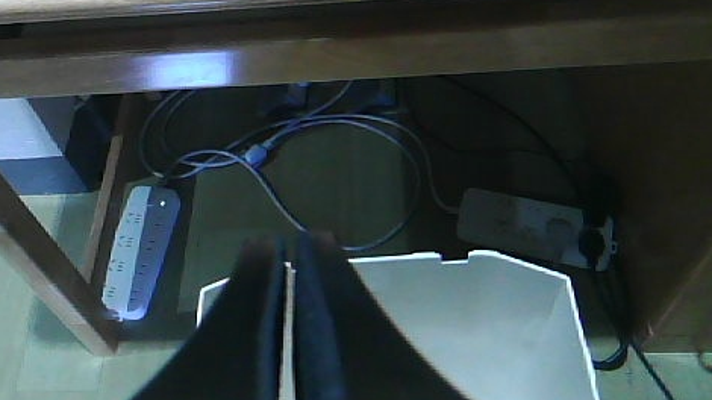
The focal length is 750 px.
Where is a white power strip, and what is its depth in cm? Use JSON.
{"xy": [144, 231], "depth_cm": 122.0}
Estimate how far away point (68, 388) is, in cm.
110.4
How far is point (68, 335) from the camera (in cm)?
115.6
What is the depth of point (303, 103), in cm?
136.5
